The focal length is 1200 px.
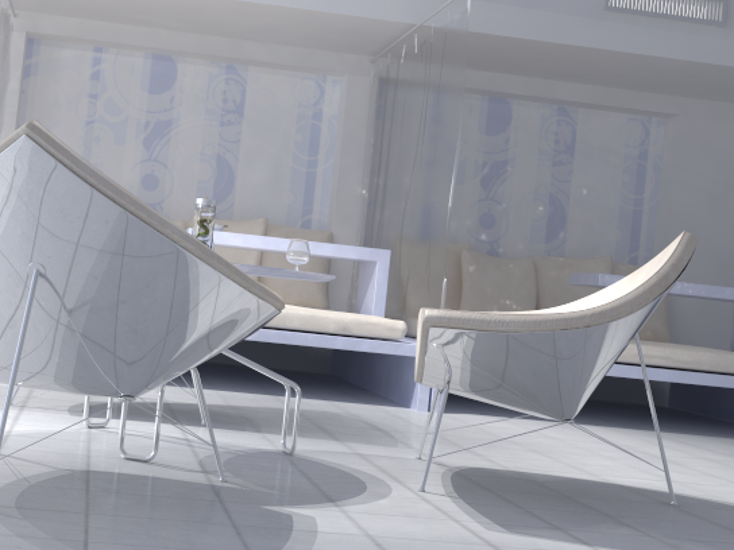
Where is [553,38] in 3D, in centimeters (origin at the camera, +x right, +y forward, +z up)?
(102, 672, 131)

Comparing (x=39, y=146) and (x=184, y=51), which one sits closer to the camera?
(x=39, y=146)

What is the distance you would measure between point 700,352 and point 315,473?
3112mm

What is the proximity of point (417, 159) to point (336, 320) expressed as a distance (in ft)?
3.80

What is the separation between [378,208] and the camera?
6903 millimetres

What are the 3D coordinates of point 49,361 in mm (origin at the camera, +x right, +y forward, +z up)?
(-676, 2502, -186)

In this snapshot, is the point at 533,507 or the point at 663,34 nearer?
the point at 533,507

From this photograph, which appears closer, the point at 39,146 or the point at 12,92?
the point at 39,146

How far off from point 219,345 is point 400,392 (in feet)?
10.5

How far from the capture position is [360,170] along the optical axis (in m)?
7.50

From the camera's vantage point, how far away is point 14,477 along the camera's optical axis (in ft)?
8.54

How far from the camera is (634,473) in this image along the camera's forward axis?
4048 mm

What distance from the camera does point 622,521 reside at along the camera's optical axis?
3.03m

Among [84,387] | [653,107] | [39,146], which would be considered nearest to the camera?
[39,146]

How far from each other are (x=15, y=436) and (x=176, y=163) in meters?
4.36

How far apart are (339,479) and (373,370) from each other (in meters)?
3.21

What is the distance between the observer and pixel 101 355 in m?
2.49

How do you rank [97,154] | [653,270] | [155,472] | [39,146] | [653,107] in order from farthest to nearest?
1. [653,107]
2. [97,154]
3. [653,270]
4. [155,472]
5. [39,146]

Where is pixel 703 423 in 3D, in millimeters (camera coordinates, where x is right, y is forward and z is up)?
(1808, 6711, -804)

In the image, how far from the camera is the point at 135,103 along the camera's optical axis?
7.38 meters

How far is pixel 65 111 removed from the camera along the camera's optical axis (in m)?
7.28

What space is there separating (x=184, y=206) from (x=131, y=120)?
0.63 m

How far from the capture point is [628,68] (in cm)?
723
